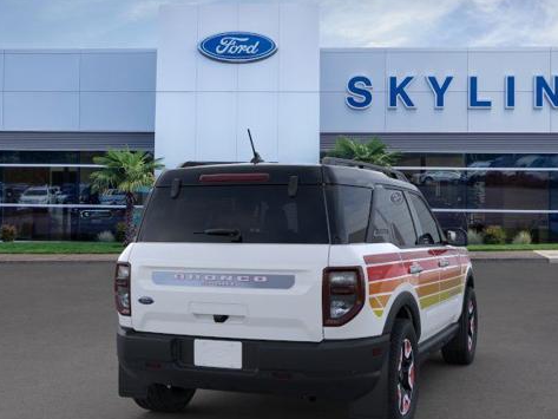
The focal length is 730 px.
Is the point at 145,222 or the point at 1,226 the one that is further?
the point at 1,226

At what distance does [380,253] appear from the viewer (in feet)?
16.2

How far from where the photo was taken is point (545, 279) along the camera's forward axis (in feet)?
51.6

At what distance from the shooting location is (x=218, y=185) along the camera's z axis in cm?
504

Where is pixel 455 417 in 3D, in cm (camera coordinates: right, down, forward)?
(136, 159, 555)

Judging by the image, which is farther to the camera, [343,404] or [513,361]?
[513,361]

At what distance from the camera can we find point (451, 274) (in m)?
6.79

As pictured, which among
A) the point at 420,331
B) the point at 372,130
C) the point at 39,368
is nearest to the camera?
the point at 420,331

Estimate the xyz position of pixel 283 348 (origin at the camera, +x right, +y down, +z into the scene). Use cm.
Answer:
(3, 88, 457)

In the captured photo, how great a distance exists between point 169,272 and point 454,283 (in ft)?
10.5

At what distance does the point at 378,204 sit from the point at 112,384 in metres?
2.99

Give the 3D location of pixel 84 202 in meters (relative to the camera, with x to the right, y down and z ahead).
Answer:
(-7.30, -0.26, 27.28)

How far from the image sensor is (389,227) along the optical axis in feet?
18.2

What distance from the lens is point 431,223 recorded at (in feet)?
23.0

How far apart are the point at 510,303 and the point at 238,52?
1569 cm

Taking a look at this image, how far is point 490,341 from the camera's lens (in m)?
8.68

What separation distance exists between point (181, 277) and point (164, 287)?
14 centimetres

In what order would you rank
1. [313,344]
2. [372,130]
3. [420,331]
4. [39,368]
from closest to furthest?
1. [313,344]
2. [420,331]
3. [39,368]
4. [372,130]

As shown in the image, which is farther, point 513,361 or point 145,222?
point 513,361

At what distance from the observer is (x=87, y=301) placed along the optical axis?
39.8 feet

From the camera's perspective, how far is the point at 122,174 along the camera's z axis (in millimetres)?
23686

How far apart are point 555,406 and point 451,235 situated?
79.7 inches

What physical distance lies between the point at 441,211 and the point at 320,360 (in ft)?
75.7
